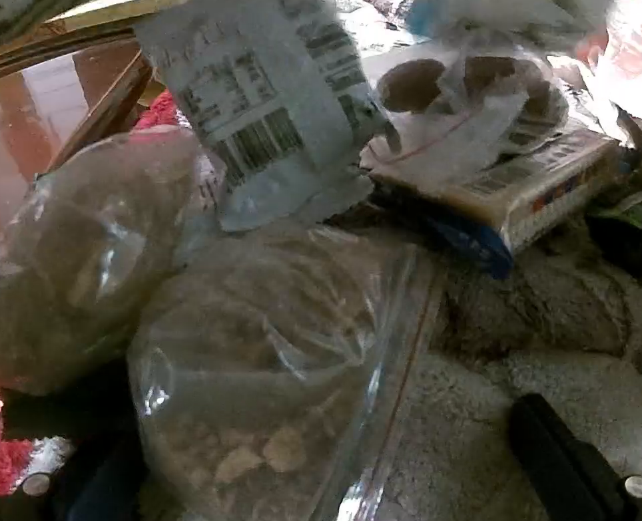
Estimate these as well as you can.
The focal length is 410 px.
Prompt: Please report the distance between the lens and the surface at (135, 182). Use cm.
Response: 8.9 cm

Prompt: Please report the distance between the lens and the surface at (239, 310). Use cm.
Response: 8.2 cm

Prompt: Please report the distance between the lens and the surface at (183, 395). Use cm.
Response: 7.4 cm

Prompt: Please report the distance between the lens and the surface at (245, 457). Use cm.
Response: 7.2 cm

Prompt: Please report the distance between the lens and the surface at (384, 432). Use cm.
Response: 9.7 cm

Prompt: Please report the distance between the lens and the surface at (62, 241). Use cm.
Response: 7.6 cm

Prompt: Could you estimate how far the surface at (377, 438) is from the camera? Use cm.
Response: 9.6 cm

